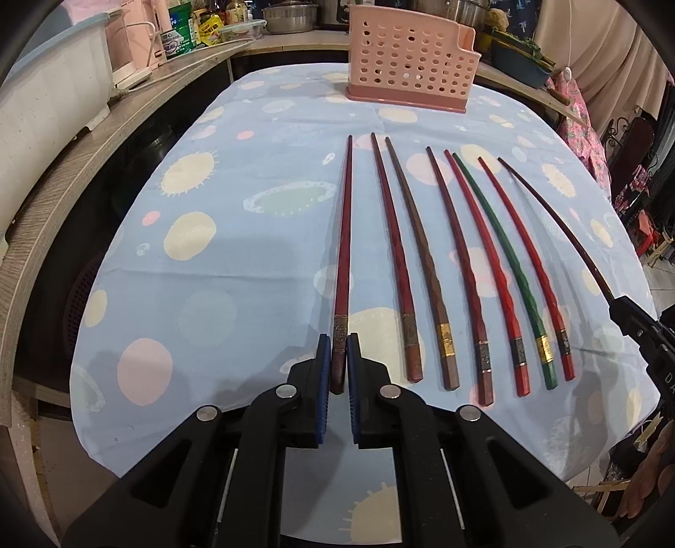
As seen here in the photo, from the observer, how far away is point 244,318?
0.485 feet

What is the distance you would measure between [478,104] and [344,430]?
1.674 feet

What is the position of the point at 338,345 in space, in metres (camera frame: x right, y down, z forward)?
(0.000, 0.039, 0.136)

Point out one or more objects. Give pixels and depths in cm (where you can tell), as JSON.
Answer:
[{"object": "wooden counter", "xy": [126, 118]}, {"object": "pink perforated holder", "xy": [409, 58], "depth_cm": 24.4}, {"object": "blue spotted tablecloth", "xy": [236, 252], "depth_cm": 17.1}, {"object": "white tub", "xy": [50, 97]}]

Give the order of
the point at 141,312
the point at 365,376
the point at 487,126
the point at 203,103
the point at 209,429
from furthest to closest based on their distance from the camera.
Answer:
the point at 203,103
the point at 487,126
the point at 141,312
the point at 365,376
the point at 209,429

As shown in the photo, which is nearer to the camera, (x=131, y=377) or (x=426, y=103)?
(x=131, y=377)

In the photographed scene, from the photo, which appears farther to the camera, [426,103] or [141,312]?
[426,103]

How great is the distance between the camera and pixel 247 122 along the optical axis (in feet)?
0.880

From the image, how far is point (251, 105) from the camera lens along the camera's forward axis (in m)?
0.296

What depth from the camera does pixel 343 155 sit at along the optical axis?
228mm

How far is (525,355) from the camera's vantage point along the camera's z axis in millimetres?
134

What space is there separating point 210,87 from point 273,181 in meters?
0.485

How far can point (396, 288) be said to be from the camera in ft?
0.527

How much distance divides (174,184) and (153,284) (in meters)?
0.115

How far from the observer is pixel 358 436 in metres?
0.062

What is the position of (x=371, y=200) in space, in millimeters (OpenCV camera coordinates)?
(26, -58, 198)

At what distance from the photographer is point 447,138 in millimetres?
256

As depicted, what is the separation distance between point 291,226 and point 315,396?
133mm
